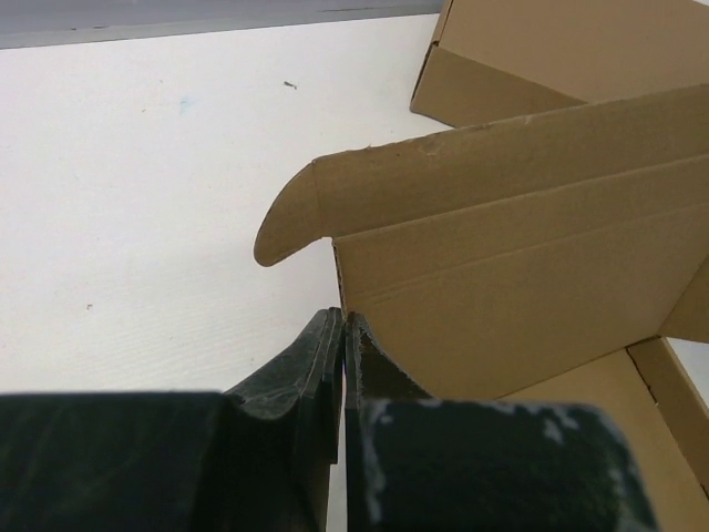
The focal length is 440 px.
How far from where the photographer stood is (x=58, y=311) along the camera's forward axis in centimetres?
25.8

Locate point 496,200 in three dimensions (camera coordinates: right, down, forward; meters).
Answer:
(0.047, -0.024, 0.148)

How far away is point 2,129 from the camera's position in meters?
0.30

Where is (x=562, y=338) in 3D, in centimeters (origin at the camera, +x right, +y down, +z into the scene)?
(11.0, 3.7, 23.4)

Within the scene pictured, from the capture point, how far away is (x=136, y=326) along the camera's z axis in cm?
26.2

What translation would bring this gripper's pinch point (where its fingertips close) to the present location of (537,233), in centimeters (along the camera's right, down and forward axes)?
(7.3, -3.0, 1.7)

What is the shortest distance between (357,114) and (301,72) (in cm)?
6.3

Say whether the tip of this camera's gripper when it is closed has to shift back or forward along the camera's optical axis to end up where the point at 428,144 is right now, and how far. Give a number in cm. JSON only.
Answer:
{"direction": "back", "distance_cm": 2.1}

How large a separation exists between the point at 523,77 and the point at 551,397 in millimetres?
227

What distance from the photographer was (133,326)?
10.31 inches

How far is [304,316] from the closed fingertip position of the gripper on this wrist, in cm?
13.5

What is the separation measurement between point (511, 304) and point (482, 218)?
0.195ft

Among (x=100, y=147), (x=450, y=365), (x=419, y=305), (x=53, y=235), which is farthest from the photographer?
(x=100, y=147)

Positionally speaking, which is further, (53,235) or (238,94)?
(238,94)

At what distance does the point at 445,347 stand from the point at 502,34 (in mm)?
266

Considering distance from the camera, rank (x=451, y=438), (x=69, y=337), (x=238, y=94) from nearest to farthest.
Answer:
1. (x=451, y=438)
2. (x=69, y=337)
3. (x=238, y=94)

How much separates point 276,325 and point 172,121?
0.593ft

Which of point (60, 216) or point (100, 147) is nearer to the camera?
point (60, 216)

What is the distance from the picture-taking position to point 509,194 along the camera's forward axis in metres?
0.15

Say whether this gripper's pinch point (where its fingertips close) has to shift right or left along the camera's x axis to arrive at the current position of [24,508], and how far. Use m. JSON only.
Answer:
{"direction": "left", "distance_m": 0.018}

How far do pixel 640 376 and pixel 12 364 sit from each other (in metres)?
0.38

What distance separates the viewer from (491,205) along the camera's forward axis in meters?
0.15

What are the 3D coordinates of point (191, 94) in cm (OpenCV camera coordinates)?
(-13.3, -13.9, 34.1)

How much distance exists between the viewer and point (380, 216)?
13.8 cm

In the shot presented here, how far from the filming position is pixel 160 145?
0.32 meters

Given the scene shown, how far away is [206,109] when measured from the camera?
1.106 ft
